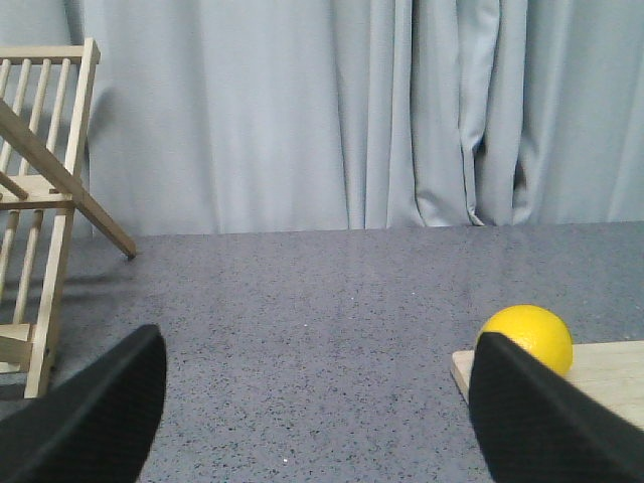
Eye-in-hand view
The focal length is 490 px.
Query: Give the horizontal offset in the image from the fingertips to the slatted wooden rack at (40, 201). Give it in inches.
Result: Probably 10.1 inches left.
Query: Is the lemon at (528, 337) beyond where the jaws end up after a 4 inches advance along their pointing direction?
Result: yes
Query: left or right to line up w/ the lemon at (528, 337)?
Result: The lemon at (528, 337)? right.
